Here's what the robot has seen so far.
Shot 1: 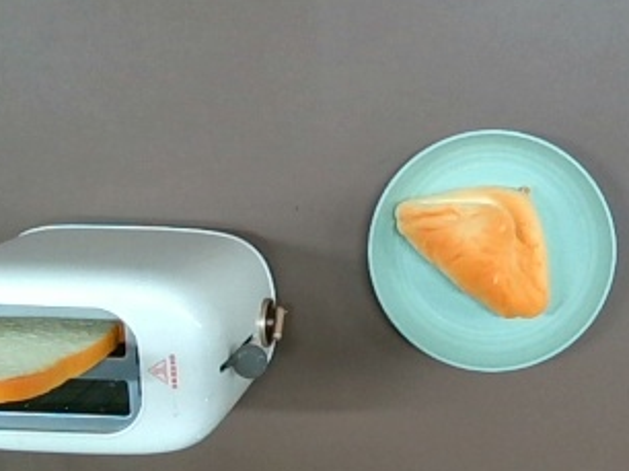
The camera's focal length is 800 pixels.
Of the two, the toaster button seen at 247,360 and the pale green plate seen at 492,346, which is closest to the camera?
The toaster button.
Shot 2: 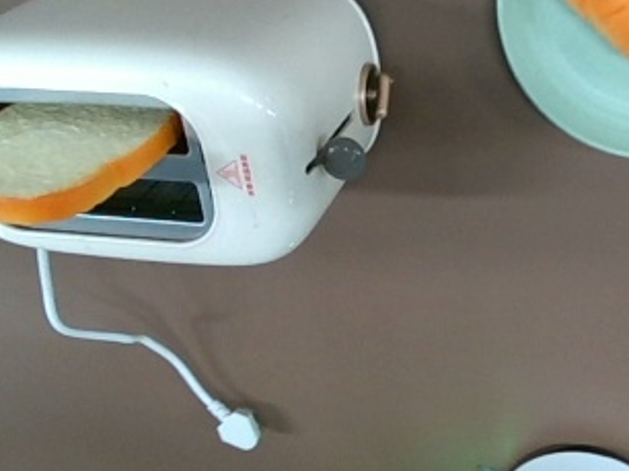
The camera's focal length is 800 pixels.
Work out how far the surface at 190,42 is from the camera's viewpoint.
16.4 inches.
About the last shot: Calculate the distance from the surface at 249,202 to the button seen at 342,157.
2.1 inches.
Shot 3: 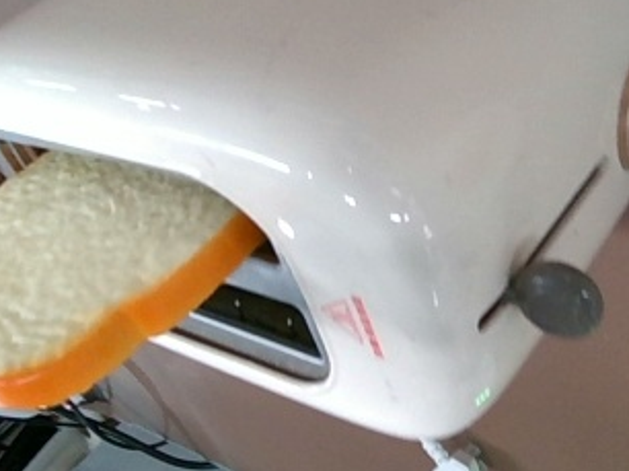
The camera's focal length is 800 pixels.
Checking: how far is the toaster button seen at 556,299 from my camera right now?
7.7 inches.
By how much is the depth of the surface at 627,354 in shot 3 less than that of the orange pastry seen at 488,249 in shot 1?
7.9 inches.
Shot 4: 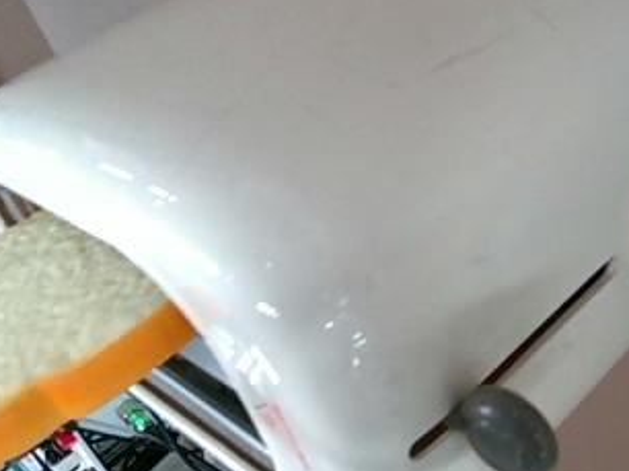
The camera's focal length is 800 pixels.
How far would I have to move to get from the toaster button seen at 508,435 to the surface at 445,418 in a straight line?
0.7 inches.
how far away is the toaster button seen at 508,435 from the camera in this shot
6.4 inches.
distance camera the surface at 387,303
6.5 inches.
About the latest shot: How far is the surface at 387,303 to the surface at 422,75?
2.3 inches.
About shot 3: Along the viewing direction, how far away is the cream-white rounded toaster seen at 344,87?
7.8 inches.
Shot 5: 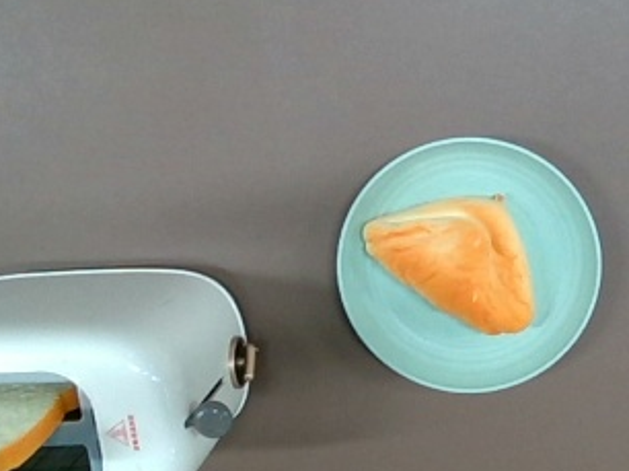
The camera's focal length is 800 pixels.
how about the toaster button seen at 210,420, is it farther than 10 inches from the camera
Yes.
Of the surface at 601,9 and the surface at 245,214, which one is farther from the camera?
The surface at 245,214.
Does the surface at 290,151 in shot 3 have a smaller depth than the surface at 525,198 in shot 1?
Yes.
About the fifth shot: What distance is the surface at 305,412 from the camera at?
26.1 inches.
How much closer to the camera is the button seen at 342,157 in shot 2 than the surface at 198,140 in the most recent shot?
8.0 inches.
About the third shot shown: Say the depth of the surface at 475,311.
8.0 inches.
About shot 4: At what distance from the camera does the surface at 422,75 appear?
7.5 inches.
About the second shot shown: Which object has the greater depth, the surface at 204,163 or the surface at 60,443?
The surface at 60,443.
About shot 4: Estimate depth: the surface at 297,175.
6.8 inches.
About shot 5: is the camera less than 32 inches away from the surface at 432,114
Yes.
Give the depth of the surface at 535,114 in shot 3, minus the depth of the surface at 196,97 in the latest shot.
-16.3 inches.
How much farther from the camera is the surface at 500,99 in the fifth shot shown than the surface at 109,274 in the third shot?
13.6 inches.
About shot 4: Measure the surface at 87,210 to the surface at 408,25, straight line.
3.7 inches.
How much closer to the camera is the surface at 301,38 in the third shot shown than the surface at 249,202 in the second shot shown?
8.5 inches.
